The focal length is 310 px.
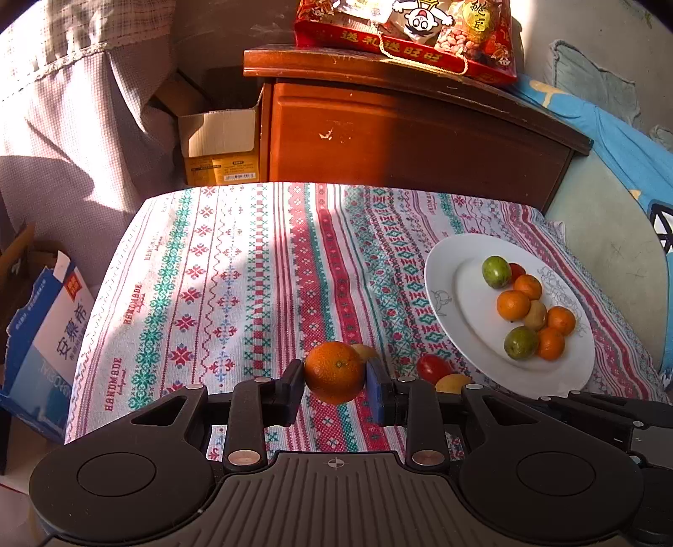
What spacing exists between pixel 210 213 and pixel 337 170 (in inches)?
6.21

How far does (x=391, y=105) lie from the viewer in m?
0.30

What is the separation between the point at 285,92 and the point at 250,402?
1.044ft

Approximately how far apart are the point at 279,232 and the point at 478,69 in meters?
0.47

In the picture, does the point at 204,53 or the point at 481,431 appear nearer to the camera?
the point at 481,431

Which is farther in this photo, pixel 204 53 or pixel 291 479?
pixel 204 53

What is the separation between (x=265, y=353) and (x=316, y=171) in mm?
241

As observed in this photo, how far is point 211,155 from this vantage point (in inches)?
17.84

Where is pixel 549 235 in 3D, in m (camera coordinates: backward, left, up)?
(-0.392, -0.319, 0.084)

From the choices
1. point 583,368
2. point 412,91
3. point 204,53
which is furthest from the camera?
point 204,53

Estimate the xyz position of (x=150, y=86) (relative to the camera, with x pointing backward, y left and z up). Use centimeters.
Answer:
(-32.4, 27.2, 29.7)

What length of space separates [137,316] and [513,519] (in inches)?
10.13

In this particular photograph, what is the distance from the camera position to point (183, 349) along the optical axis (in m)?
0.20

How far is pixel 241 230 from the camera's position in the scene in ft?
0.98

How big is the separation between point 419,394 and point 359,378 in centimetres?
4.7

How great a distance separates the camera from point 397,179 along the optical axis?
0.38 meters

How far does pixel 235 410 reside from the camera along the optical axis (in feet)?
0.27

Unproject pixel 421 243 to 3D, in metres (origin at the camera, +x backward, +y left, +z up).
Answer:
(-0.317, -0.087, 0.049)

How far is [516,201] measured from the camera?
1.372ft

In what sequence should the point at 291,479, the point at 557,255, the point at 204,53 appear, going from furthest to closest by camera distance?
the point at 204,53
the point at 557,255
the point at 291,479

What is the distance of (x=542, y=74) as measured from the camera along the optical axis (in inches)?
18.73

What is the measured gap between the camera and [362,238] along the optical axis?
1.030 feet

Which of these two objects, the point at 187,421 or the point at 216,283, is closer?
the point at 187,421
